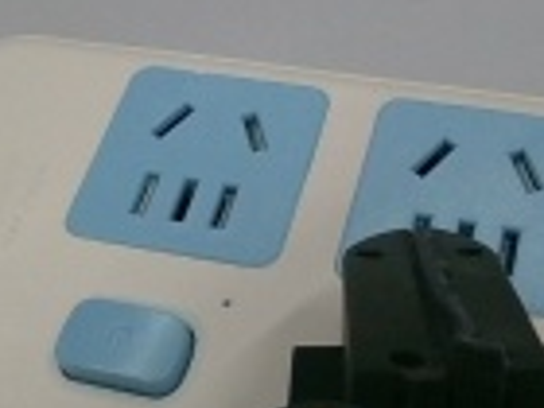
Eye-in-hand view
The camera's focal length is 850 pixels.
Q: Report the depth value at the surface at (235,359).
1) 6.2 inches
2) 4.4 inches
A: 2
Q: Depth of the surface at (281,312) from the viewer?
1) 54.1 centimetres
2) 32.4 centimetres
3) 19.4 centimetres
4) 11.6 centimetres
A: 4
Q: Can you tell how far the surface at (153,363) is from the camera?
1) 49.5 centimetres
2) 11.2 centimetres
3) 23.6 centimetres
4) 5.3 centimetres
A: 2
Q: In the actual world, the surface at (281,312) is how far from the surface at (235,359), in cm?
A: 0.9 centimetres
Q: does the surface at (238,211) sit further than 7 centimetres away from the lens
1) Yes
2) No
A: 1
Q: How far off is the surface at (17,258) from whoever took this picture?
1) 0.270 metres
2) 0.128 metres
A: 2
